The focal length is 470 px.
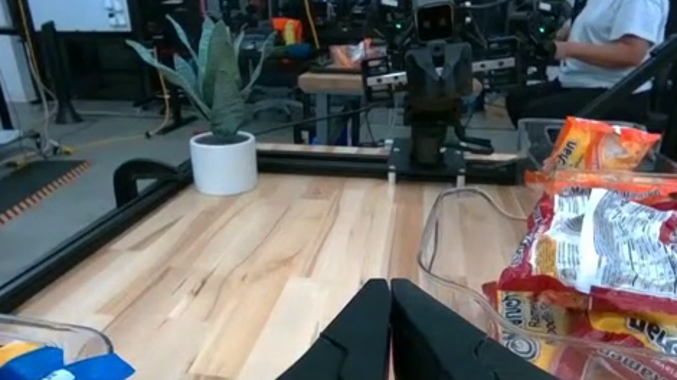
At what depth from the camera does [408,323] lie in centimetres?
8.2

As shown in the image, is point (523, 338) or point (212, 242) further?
point (212, 242)

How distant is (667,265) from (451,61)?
1.166 ft

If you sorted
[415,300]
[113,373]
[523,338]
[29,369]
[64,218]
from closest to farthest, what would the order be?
[415,300], [113,373], [29,369], [523,338], [64,218]

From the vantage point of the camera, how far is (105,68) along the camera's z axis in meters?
5.367

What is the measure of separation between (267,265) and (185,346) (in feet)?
0.483

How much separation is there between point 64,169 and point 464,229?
395.5cm

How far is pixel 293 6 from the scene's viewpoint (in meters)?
4.554

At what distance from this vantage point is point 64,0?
4865 mm

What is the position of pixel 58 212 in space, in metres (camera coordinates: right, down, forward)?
(-1.766, 0.143, 2.937)

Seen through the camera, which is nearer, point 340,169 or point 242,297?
point 242,297

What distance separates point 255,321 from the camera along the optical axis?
1.371 feet

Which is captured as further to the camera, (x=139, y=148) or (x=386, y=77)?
(x=139, y=148)

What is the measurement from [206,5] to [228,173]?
14.575 ft

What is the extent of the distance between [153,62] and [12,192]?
130.73 inches

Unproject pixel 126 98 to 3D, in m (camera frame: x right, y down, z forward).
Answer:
(-2.459, -1.052, 5.476)

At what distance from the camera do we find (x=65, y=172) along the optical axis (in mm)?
3685

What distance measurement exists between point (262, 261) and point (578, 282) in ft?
1.103

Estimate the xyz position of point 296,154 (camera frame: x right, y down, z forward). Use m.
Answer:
(-0.078, -0.064, 0.869)

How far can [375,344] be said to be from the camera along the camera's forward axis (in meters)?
0.070

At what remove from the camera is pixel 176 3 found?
4648mm

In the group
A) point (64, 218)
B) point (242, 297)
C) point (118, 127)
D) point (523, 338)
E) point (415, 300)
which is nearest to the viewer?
point (415, 300)

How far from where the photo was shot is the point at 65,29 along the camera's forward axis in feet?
16.161
